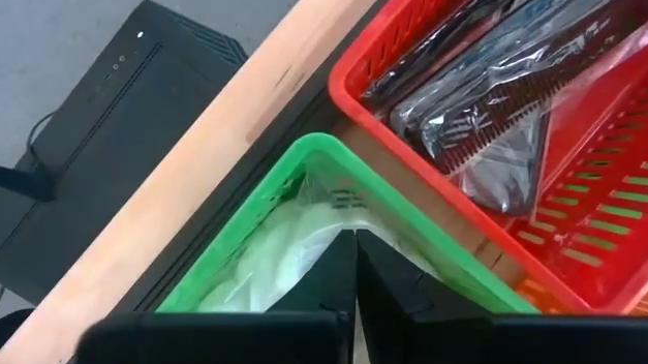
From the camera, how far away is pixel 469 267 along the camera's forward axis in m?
0.10

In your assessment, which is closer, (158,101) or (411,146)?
(411,146)

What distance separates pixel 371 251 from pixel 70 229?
1.789 feet

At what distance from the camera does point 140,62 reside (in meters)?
0.47

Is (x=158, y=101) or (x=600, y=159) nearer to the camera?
(x=600, y=159)

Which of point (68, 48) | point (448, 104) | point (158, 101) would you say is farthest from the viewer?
point (68, 48)

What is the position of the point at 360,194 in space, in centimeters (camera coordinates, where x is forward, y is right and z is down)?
(10.8, 1.2, 0.4)

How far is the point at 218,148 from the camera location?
0.14 meters

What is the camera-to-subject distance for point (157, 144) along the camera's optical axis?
477mm

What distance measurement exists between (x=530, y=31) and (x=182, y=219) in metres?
0.16

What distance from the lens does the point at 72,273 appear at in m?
0.14

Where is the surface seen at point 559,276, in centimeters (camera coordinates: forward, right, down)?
(11.5, 8.3, 3.3)

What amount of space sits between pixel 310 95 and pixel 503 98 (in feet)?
0.26

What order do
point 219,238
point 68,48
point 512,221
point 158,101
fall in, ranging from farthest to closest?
point 68,48 > point 158,101 > point 512,221 > point 219,238

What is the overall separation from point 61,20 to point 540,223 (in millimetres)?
1176

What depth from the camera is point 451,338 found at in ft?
0.14

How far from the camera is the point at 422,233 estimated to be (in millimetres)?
101

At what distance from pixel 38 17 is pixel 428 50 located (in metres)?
1.16

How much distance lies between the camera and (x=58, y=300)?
145mm

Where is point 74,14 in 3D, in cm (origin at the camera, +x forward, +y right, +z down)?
(89.5, -66.1, -44.3)

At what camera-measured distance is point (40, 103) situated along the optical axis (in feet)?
2.97

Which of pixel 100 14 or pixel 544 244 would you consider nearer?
pixel 544 244

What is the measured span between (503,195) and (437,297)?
0.335ft
